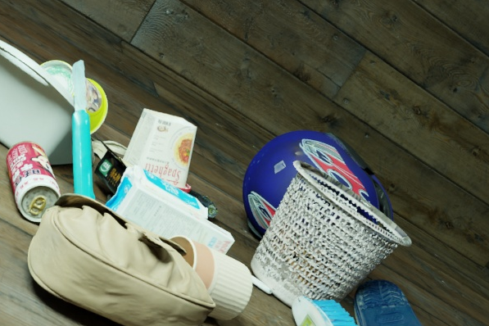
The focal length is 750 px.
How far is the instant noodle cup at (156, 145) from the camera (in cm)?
125.3
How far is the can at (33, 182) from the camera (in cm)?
93.0
